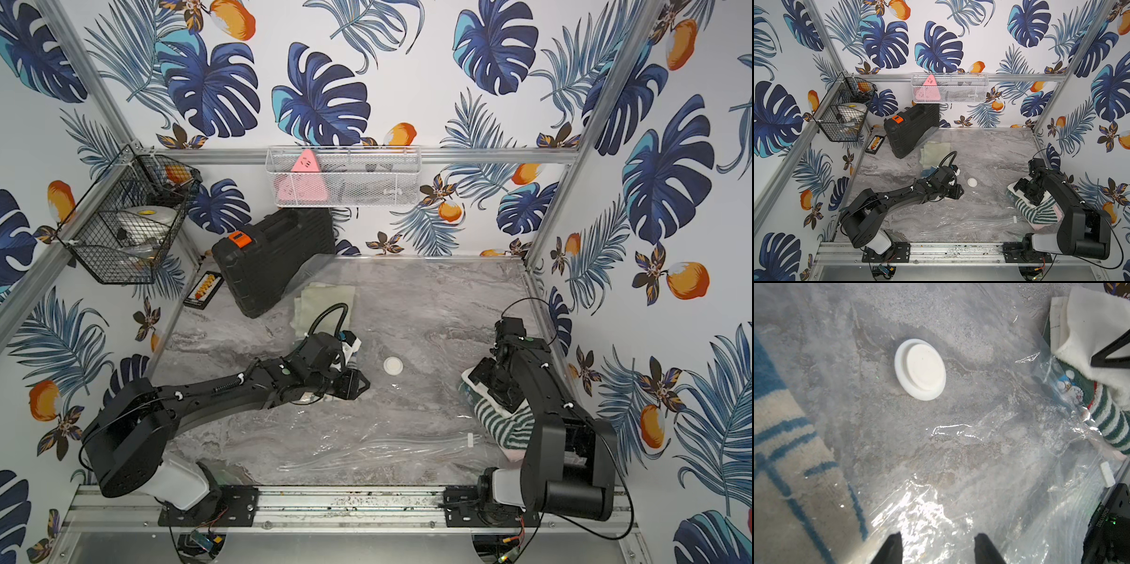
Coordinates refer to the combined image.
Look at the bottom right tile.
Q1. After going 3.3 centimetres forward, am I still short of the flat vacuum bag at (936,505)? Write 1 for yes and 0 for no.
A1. 1

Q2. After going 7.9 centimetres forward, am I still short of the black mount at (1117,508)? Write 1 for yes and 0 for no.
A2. 1

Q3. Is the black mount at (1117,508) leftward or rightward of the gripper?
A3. right

